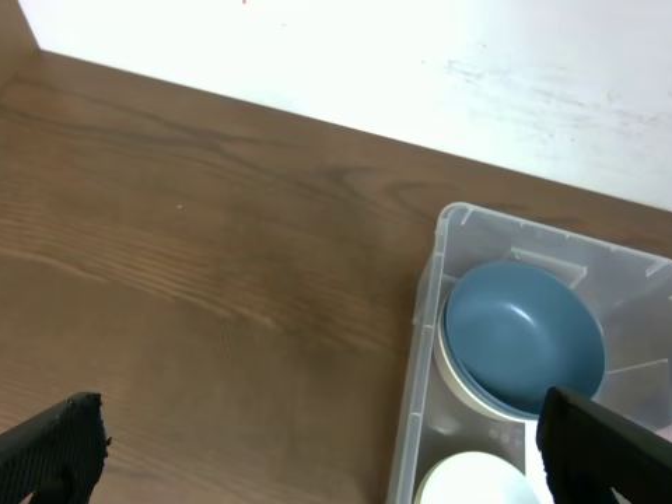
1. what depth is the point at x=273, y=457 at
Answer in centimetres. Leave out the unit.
46.6
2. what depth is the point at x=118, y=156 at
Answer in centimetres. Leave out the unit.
62.7
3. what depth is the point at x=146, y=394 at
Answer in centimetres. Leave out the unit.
47.6
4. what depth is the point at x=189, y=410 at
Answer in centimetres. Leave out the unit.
47.5
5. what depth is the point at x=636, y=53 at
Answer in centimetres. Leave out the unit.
53.6
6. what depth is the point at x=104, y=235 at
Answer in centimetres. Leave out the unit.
56.2
